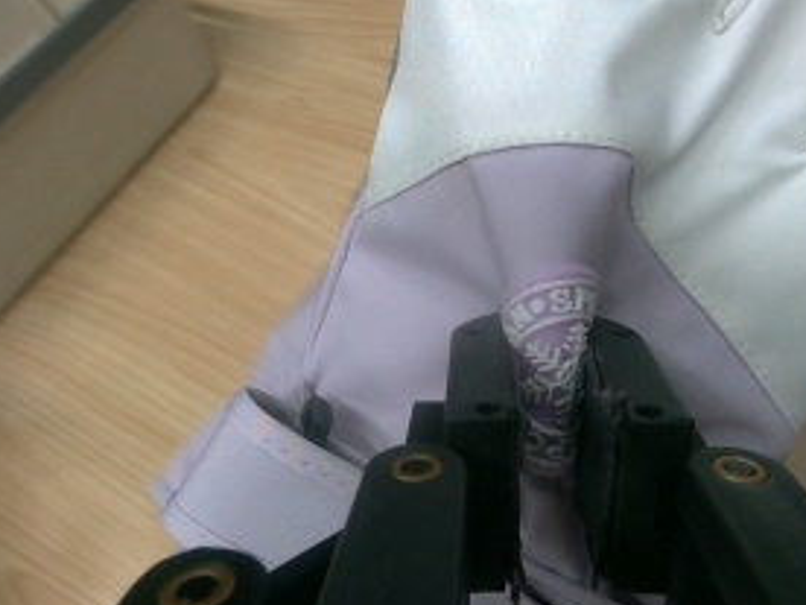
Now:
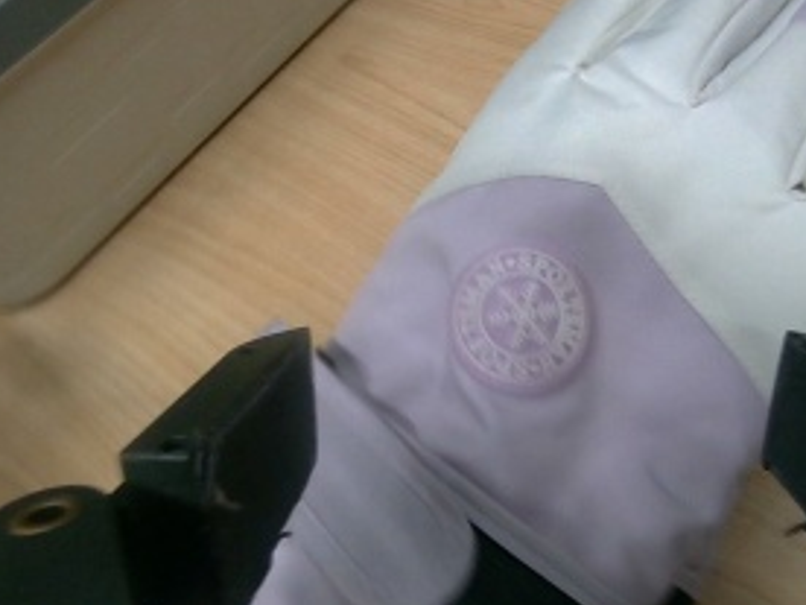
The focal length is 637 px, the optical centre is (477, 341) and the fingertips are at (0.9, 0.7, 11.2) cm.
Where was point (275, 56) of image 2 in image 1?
[138, 153]
